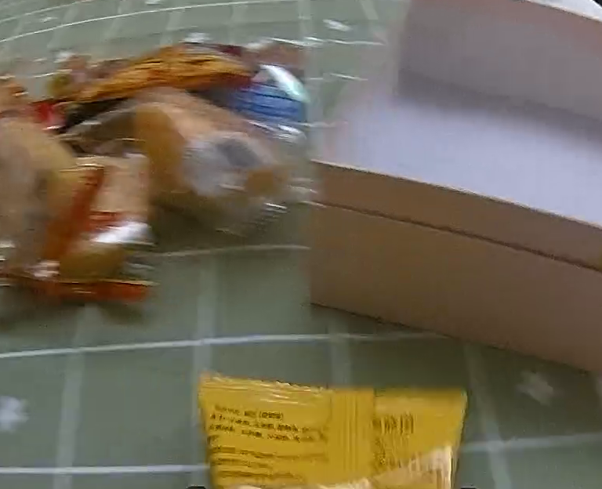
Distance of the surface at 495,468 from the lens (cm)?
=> ~18.2 cm
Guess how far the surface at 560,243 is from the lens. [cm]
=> ~16.6 cm
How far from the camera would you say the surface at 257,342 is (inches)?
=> ~8.7 in
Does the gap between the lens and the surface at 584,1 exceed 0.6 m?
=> no
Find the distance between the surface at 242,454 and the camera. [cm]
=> ~12.2 cm
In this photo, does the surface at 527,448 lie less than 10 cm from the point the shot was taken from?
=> no
